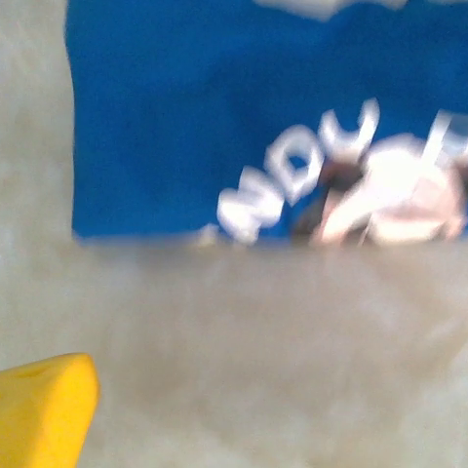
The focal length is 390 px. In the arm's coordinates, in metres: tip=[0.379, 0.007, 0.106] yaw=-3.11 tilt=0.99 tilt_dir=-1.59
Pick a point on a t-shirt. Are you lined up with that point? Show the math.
T-shirt: pixel (270, 117)
Where the gripper would land, going straight down: (272, 416)
Offset right in the picture: about -0.006 m
Offset up in the picture: about 0.133 m
Picture right, in the arm's axes = (cos(yaw), sin(yaw)) = (cos(-3.11), sin(-3.11)) = (-1.000, -0.032)
Picture up, in the arm's axes = (-sin(yaw), cos(yaw)) = (0.032, -1.000)
Move = offset right * picture right + offset up * picture up = -0.006 * (-1.000, -0.032) + 0.133 * (0.032, -1.000) = (0.010, -0.133) m
New position = tip + move = (0.379, 0.007) + (0.010, -0.133) = (0.389, -0.126) m
Length of the move = sqrt(0.010^2 + (-0.133)^2) = 0.133 m
Lined up (within 0.02 m)? 0.133 >= 0.02, so no
